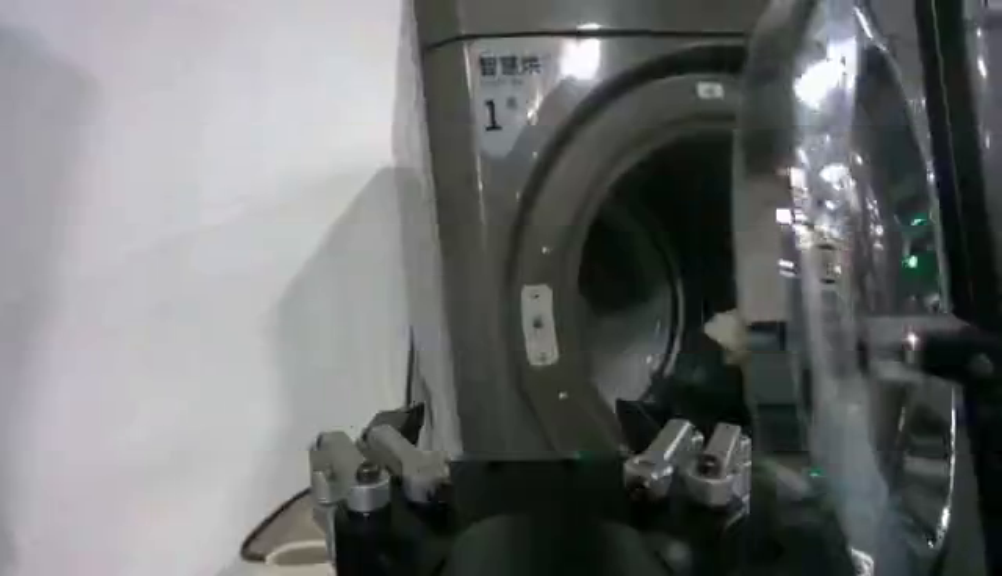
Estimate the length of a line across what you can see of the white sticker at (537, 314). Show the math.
Actual size ≈ 8.4 cm
Edges: (534, 286), (543, 365)
Size in pixels = √((543 − 534)² + (365 − 286)²) = 80 px
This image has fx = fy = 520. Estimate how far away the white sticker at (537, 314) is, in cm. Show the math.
Depth = focal length × actual size / size in pixels = 520 × 8.4 / 80 = 54.6 cm
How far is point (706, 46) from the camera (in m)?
0.598
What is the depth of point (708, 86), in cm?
59.9
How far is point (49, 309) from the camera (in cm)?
109.5
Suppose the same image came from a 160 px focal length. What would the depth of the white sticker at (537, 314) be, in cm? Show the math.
Depth = focal length × actual size / size in pixels = 160 × 8.4 / 80 = 16.8 cm
